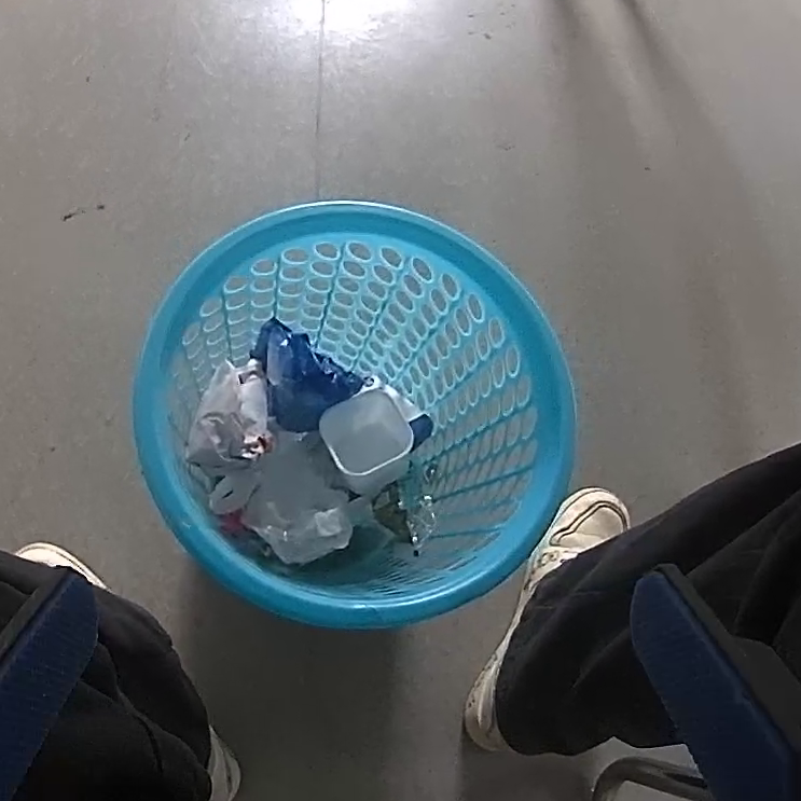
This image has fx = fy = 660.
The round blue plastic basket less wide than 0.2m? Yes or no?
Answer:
no
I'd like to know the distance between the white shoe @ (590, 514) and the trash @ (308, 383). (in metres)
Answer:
0.319m
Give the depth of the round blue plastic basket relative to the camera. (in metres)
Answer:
0.496m
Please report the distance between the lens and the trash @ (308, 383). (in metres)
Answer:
0.485m
